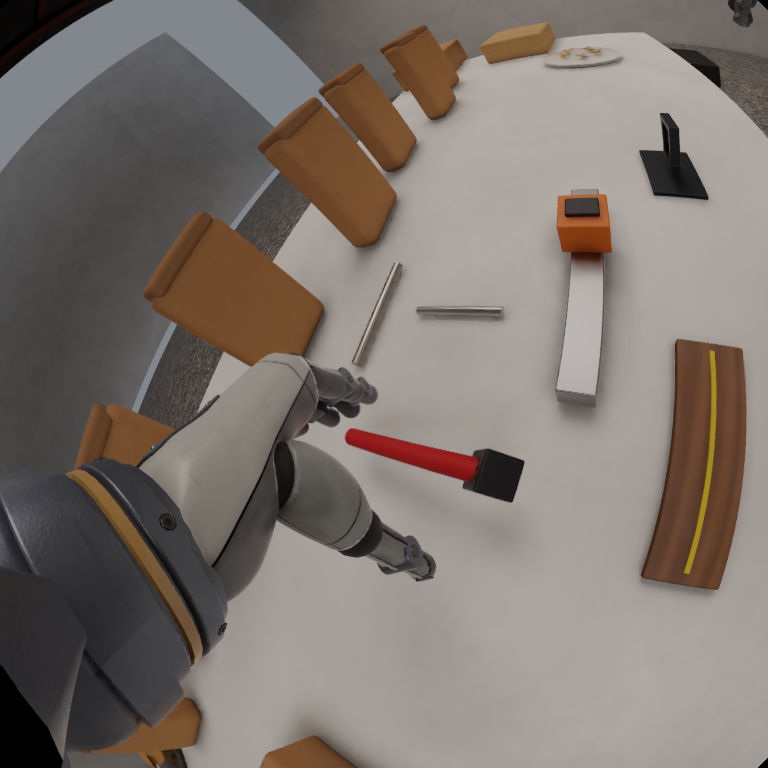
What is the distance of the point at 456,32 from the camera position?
2.464 meters

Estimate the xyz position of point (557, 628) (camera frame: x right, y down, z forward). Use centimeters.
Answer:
(15.0, 21.1, 19.4)

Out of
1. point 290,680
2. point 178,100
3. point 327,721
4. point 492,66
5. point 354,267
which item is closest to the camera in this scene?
point 327,721

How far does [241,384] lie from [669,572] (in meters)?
0.319

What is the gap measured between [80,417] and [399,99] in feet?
19.612

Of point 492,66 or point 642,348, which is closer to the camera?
point 642,348

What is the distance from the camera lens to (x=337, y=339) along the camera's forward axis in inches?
20.18

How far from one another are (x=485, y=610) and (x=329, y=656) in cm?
20.6

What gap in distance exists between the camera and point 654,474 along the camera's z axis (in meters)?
0.203

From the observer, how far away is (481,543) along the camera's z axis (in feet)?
0.884

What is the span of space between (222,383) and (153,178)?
6127 mm

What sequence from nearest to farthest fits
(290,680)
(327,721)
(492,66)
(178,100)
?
(327,721) < (290,680) < (492,66) < (178,100)

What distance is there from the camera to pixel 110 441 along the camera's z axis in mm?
268

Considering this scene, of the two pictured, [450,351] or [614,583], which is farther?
[450,351]

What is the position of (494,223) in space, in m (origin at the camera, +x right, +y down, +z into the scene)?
(0.167, -0.242, 0.427)

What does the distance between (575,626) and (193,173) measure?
7.066 meters

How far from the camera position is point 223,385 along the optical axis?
69.4 centimetres

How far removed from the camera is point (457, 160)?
0.561m

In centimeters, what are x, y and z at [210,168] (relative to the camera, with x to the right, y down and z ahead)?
(-338.2, -420.1, 467.8)

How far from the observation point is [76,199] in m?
2.911

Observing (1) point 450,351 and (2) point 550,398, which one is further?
(1) point 450,351

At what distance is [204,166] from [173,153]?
72.1cm

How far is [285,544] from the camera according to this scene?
39.9 centimetres
